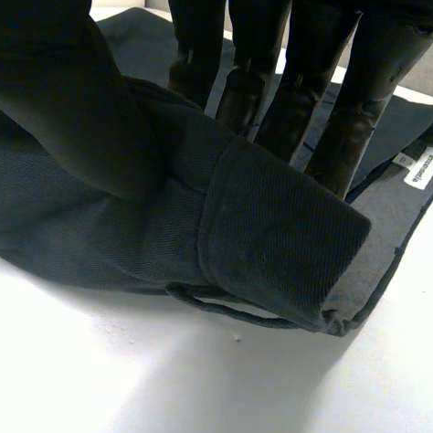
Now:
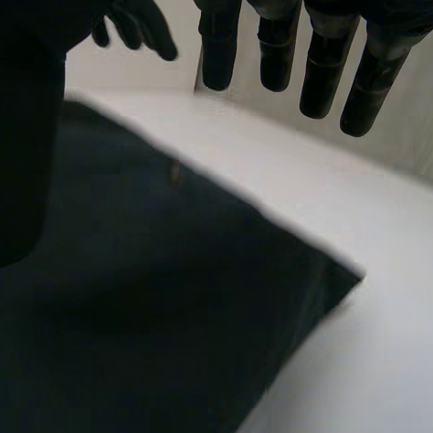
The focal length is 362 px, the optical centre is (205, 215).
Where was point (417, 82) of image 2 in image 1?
out of view
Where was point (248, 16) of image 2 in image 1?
out of view
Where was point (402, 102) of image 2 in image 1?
out of view
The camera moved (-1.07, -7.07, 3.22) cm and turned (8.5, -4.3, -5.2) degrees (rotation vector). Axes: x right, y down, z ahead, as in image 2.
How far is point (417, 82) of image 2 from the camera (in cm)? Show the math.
Same point in image 1: out of view, so can't triangulate
Estimated depth ≈ 58.3 cm
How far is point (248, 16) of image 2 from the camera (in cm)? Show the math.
Same point in image 1: out of view, so can't triangulate
Estimated depth ≈ 77.7 cm
